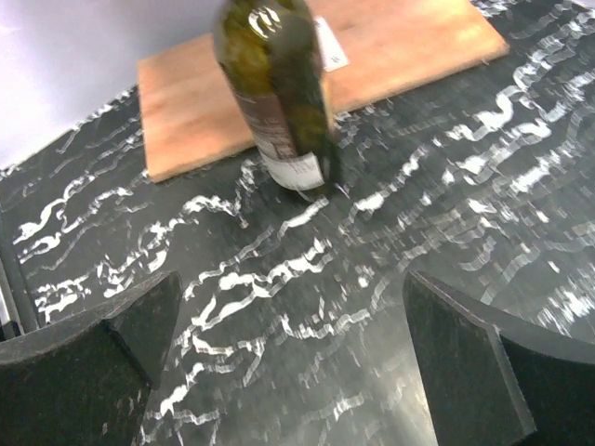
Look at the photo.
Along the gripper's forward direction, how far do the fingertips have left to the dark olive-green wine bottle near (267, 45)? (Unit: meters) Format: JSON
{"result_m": 0.175}
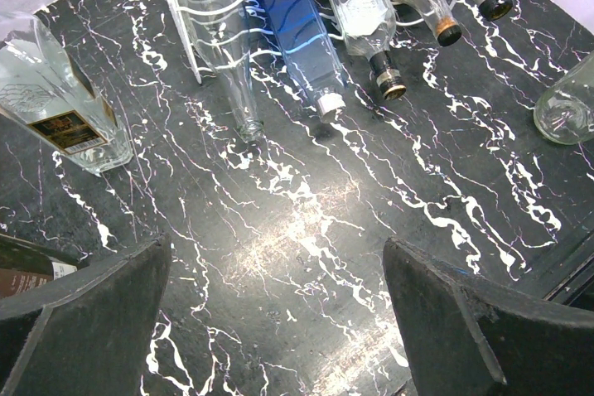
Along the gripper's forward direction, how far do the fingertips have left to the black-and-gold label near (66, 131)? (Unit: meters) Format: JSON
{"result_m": 0.196}
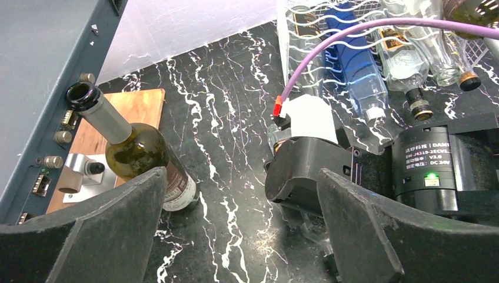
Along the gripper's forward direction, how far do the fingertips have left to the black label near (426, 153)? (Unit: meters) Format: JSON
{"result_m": 0.020}
